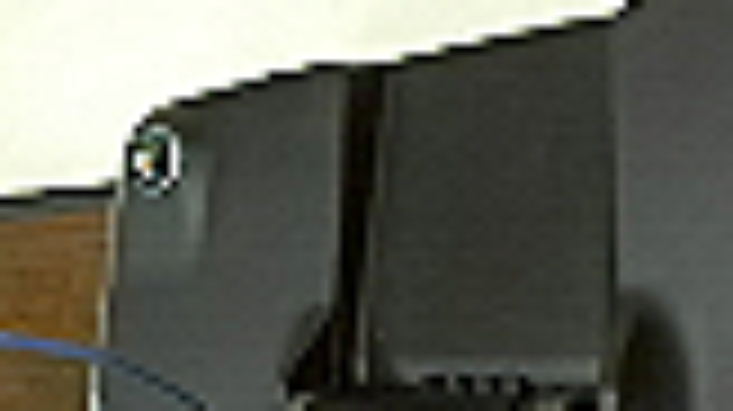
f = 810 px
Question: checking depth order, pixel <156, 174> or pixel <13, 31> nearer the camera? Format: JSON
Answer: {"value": "pixel <156, 174>"}

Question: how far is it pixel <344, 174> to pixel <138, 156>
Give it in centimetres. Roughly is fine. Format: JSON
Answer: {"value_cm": 19}

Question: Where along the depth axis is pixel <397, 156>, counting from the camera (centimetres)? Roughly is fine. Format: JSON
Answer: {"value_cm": 59}

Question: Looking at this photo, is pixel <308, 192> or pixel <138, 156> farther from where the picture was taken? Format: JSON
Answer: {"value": "pixel <138, 156>"}

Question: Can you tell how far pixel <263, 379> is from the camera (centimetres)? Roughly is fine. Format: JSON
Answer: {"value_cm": 56}

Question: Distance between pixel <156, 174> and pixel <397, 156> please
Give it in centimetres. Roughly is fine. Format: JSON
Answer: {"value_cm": 20}

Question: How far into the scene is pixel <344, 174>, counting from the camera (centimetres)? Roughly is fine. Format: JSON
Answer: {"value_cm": 57}

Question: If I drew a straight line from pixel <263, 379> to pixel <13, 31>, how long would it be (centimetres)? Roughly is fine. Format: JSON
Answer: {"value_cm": 91}

